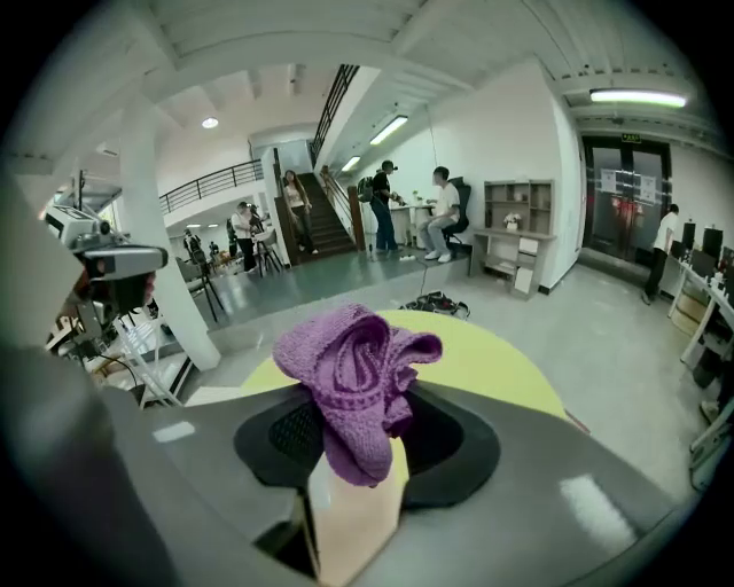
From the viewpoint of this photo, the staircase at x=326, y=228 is 382 cm away.
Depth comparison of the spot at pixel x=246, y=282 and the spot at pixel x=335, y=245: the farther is the spot at pixel x=335, y=245.
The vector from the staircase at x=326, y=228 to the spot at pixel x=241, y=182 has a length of 463 cm.
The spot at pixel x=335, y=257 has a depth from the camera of 318 cm.
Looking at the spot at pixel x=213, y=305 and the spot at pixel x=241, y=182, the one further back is the spot at pixel x=241, y=182.
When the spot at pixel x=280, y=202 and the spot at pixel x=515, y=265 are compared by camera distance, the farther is the spot at pixel x=280, y=202.
